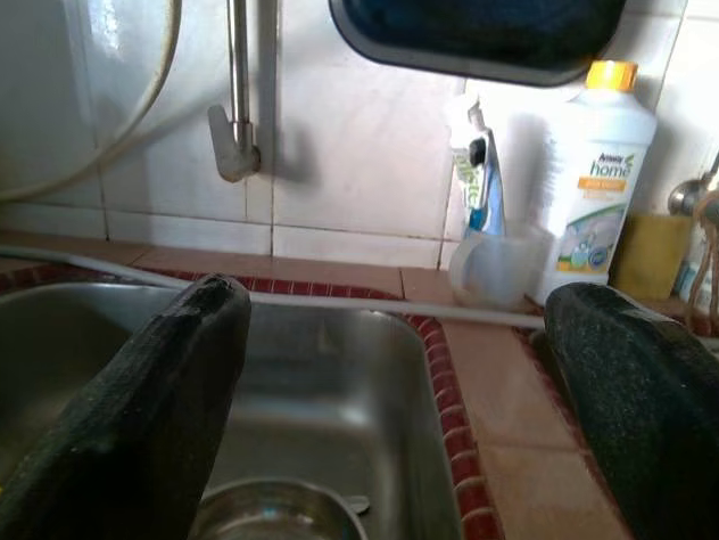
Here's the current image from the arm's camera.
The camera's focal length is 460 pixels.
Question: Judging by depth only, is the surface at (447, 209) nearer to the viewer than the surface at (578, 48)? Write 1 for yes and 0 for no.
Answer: 0

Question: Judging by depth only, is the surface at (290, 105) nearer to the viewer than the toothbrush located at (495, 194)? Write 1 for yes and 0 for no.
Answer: 0

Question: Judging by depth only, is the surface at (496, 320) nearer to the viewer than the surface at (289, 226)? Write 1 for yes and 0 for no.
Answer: 1

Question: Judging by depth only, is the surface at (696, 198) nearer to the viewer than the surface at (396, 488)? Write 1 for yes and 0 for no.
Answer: 0

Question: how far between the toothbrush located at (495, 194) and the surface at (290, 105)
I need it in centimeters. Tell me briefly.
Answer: Just about 23.3cm.

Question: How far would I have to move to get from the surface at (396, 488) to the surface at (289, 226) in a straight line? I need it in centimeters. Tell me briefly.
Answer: It comes to 29.4cm.

